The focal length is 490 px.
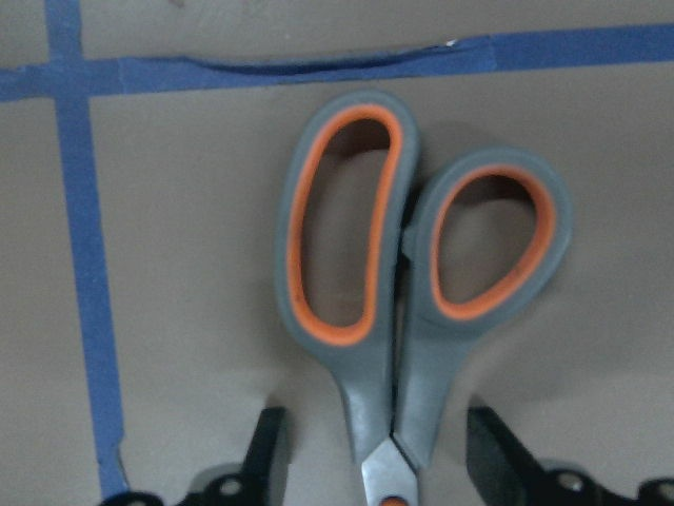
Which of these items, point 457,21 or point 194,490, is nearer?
point 457,21

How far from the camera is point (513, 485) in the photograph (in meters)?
0.115

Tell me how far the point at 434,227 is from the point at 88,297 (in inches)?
4.10

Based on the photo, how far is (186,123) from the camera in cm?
13.9

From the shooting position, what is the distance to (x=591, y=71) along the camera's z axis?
13.4cm

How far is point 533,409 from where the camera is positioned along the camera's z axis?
0.484ft

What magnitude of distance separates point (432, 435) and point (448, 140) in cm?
8.5

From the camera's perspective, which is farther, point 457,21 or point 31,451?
point 31,451

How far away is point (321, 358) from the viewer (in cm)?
13.7

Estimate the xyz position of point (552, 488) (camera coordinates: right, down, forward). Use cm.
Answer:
(4.6, 5.1, 10.5)

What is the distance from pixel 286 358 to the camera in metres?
0.148

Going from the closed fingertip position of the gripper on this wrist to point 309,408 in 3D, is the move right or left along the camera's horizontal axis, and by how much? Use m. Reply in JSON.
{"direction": "left", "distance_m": 0.021}

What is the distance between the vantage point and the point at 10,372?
151 mm

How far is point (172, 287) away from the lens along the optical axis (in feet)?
0.479

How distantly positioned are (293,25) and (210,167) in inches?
1.79

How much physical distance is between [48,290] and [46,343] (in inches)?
0.65

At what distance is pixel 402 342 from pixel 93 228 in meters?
0.097

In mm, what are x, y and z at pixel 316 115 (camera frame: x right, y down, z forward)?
(-6, -39, 136)

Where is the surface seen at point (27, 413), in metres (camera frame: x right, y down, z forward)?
(-0.098, 0.050, 0.153)

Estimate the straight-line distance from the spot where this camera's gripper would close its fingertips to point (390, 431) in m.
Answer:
0.020

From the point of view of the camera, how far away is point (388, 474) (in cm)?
14.4

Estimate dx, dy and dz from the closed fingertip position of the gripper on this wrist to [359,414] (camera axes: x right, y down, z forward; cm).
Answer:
(-0.6, -1.2, -2.1)

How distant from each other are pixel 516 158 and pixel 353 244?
5.1 cm
